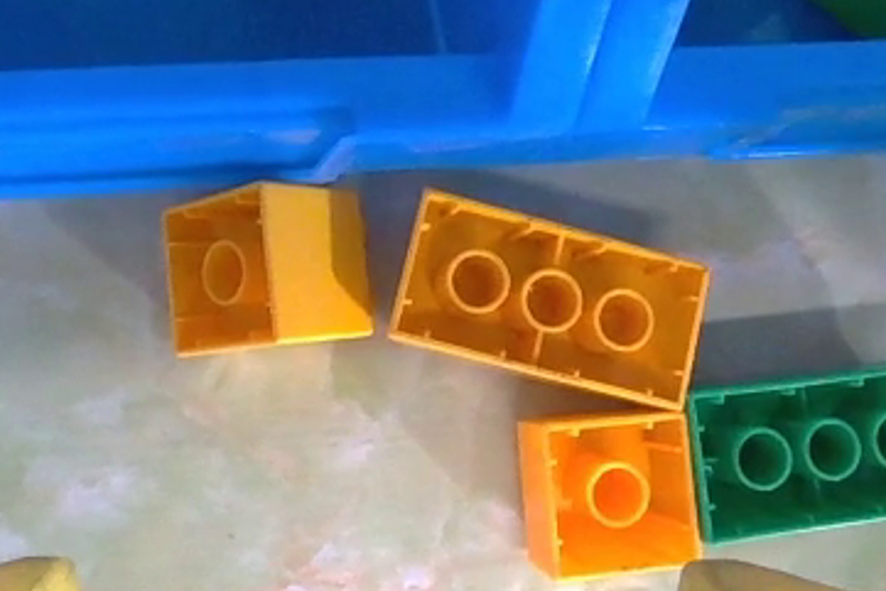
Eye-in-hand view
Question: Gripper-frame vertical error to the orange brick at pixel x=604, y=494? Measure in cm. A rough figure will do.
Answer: The up/down offset of the orange brick at pixel x=604, y=494 from the tool axis, in the gripper's frame, is 7 centimetres down.

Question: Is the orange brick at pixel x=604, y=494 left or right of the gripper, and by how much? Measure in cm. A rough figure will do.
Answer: 5 centimetres right or so.

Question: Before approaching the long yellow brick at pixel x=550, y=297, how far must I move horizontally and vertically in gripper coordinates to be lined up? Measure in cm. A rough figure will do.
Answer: The alignment correction needed for the long yellow brick at pixel x=550, y=297 in the gripper's frame is 4 centimetres right and 4 centimetres down.

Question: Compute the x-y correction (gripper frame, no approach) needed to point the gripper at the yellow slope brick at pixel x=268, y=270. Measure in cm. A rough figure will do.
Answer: The gripper should go 2 centimetres left and 2 centimetres down.

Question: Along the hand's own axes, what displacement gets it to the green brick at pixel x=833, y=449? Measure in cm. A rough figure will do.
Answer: The fingertips will meet the green brick at pixel x=833, y=449 after a gripper-frame move of 10 centimetres right, 7 centimetres down and 9 centimetres forward.

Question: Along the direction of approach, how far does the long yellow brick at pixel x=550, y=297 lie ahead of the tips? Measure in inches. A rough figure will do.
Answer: Approx. 4 inches.

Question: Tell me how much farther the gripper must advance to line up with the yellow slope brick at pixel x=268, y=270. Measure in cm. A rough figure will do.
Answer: Approx. 9 centimetres.

